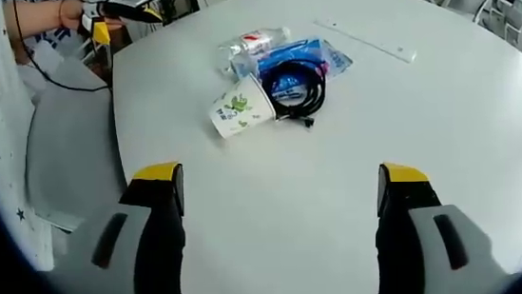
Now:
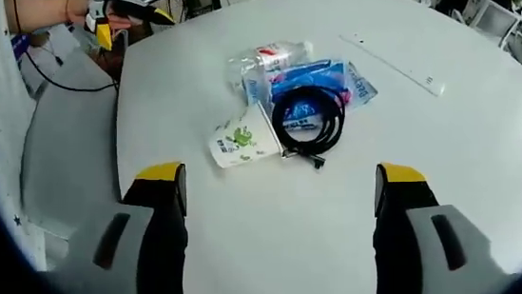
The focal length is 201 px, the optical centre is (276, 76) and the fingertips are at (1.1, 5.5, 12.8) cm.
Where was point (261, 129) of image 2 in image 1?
[255, 95]
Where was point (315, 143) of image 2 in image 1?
[302, 106]
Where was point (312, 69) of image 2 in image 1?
[292, 47]
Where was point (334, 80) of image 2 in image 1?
[312, 54]
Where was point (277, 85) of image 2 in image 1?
[263, 62]
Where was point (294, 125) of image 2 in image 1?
[281, 95]
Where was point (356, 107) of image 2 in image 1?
[334, 75]
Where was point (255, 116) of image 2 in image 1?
[248, 84]
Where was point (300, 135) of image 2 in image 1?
[289, 102]
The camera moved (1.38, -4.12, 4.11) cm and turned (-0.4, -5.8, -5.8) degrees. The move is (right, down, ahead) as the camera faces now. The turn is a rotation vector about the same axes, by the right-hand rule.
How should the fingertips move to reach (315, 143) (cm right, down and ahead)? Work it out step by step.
In image 1: (302, 106)
Lens distortion: too large to triangulate
Depth by eye ≈ 25.8 cm
Right of the camera ≈ 5.2 cm
Down from the camera ≈ 9.1 cm
From the fingertips = (right, down, depth) - fingertips = (5.2, 9.1, 25.8) - (1.1, 5.5, 12.8) = (4.1, 3.6, 13.0) cm
Between the fingers? no
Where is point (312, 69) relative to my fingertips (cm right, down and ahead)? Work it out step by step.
In image 1: (292, 47)
Lens distortion: small
Without the rotation = (292, 47) rotated by (0.4, 5.8, 5.8) degrees = (316, 48)
Disparity in y = 48 - 69 = -21 px
Pixels from centre = 48 - 76 = -28 px
Depth = (focal length × move down - pixels from centre × move ahead) / disparity = (201 × (-4.12) - (-28) × 4.11) / (-21) = (-828.12 - (-115.08)) / (-21) = -713.04 / (-21) = 34.0 cm
Right of the camera ≈ 6.1 cm
Down from the camera ≈ -1.0 cm
From the fingertips = (right, down, depth) - fingertips = (6.1, -1.0, 34.0) - (1.1, 5.5, 12.8) = (5.0, -6.5, 21.2) cm
Between the fingers? no
